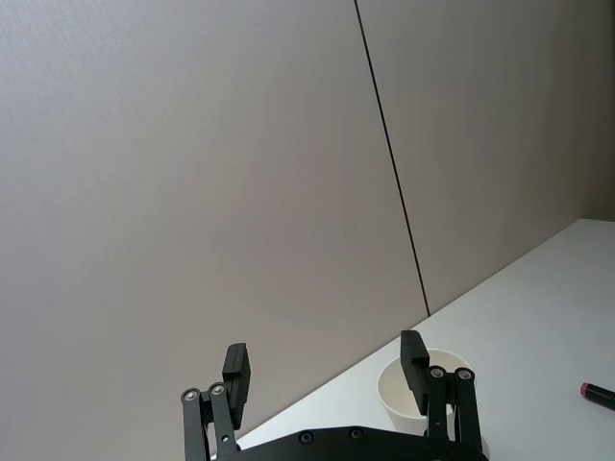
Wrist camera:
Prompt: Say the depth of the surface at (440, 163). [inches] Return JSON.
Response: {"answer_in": 22.3}

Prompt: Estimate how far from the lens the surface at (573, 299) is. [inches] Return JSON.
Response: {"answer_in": 21.5}

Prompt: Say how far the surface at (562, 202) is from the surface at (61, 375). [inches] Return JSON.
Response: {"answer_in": 32.6}

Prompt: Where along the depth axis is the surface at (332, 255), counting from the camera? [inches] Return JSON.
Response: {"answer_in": 20.0}

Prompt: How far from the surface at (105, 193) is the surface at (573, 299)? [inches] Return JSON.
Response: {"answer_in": 24.7}

